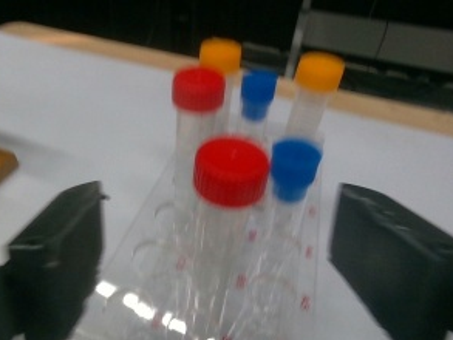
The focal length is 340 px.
The real width of the cap @ [231, 173] is roughly 1.9cm.
